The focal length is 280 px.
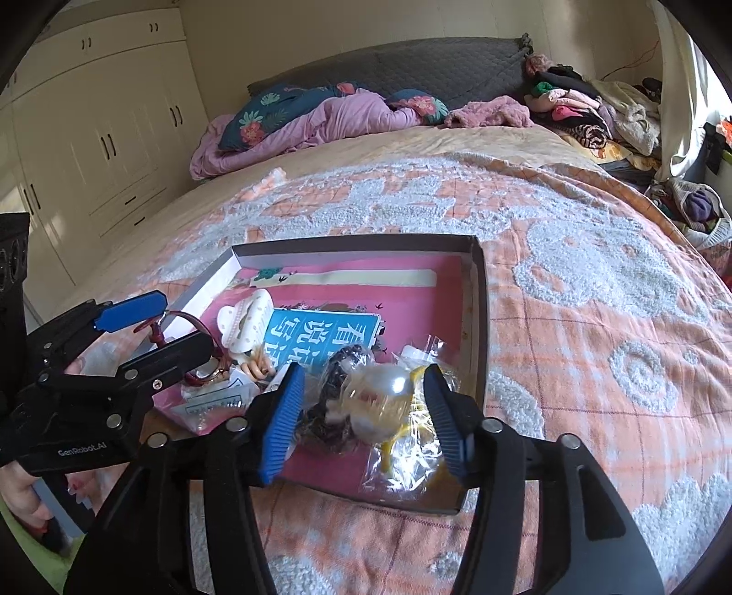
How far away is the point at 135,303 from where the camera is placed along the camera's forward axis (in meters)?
0.151

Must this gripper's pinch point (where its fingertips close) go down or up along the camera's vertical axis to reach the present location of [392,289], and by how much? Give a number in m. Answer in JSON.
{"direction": "up", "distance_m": 0.047}

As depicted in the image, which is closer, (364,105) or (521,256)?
(521,256)

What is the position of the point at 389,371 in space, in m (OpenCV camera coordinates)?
(0.011, 0.031, 0.121)

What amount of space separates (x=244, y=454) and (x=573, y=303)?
26.0 cm

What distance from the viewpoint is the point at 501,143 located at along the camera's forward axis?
718 mm

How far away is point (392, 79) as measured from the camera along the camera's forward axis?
1.431 meters

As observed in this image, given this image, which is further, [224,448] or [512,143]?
[512,143]

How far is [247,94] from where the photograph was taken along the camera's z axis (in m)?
1.863

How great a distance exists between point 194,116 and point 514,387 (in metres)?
3.131

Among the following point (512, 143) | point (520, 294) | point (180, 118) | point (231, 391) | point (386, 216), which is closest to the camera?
point (231, 391)

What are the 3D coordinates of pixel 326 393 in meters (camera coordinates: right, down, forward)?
(-0.021, 0.053, 0.155)

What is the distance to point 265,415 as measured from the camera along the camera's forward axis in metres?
0.081

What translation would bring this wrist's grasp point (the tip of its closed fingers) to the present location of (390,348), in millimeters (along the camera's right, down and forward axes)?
(19, 0, 80)

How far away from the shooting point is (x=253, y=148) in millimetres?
1279

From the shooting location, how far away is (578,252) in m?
0.251

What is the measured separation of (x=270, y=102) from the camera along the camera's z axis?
1.179m

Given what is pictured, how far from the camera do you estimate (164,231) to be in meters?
0.724

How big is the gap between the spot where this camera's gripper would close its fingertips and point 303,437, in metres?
0.059

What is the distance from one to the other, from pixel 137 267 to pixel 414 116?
4.351 ft

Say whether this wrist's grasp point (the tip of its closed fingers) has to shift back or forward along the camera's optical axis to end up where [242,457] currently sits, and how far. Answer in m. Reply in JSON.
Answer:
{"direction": "back", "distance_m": 0.064}

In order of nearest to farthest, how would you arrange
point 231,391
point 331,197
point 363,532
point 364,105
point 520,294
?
point 363,532 → point 231,391 → point 520,294 → point 331,197 → point 364,105

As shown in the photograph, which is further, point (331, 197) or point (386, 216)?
point (331, 197)

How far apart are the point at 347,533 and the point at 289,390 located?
0.327ft

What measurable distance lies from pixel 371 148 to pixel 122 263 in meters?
0.922

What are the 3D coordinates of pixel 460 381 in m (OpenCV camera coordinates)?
(0.064, 0.053, 0.174)

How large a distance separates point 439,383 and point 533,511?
101 millimetres
